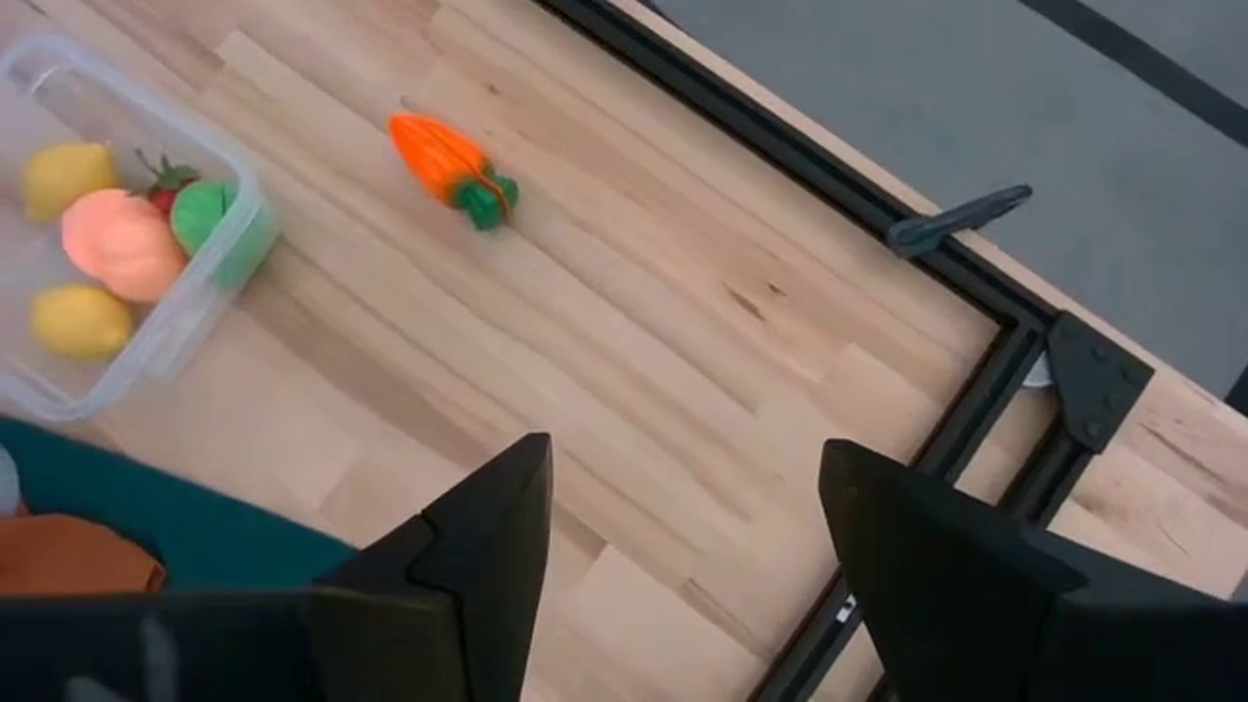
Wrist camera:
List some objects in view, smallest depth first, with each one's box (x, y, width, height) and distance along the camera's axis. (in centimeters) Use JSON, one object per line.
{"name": "green toy fruit", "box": [170, 181, 68, 74], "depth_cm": 35.5}
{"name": "yellow toy lemon", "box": [29, 285, 106, 74], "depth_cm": 35.5}
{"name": "black metal frame", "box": [534, 0, 618, 702], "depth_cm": 35.6}
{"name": "toy peach", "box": [62, 189, 125, 113], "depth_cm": 36.1}
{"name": "black clamp handle", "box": [885, 183, 149, 76], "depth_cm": 36.7}
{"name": "yellow toy lemon", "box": [21, 142, 98, 82], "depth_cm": 36.7}
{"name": "brown object", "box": [0, 515, 166, 82], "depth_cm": 36.8}
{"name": "orange toy carrot", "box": [390, 113, 129, 117], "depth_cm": 37.1}
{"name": "dark green cloth", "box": [0, 417, 355, 174], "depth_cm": 37.5}
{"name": "red toy strawberry", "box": [136, 150, 65, 68], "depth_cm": 37.7}
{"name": "brown object", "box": [0, 0, 1248, 702], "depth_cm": 39.1}
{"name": "clear plastic container", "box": [0, 35, 279, 386], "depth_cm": 41.9}

